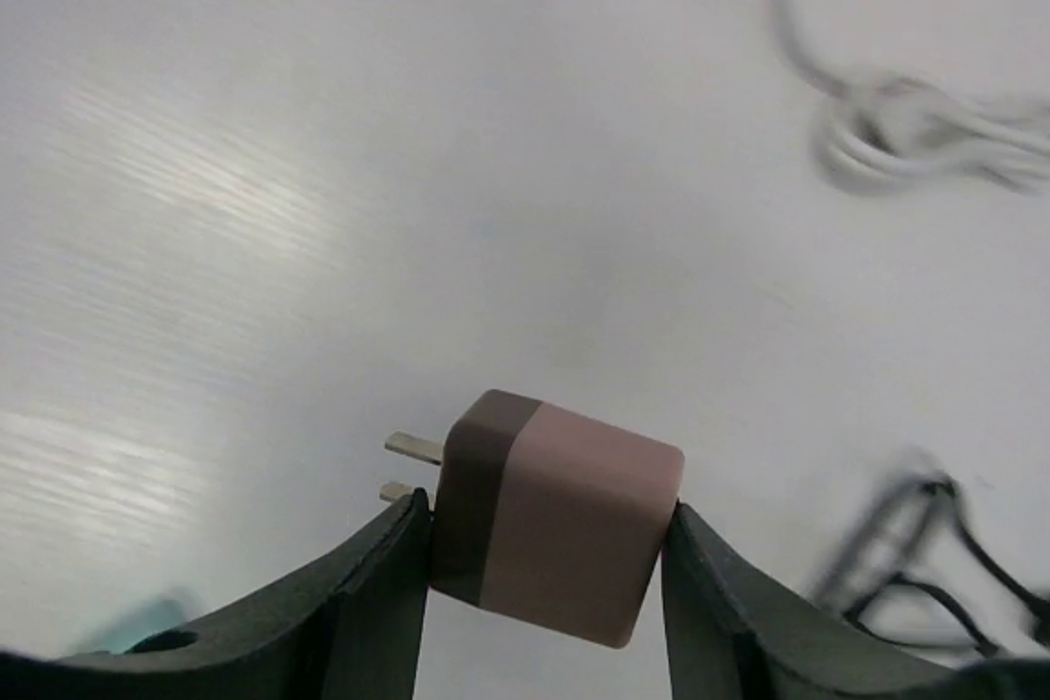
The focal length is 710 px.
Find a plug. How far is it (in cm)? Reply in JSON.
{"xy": [554, 499], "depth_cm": 13.3}
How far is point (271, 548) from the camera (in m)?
0.292
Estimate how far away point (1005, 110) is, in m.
0.376
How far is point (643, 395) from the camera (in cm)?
34.1
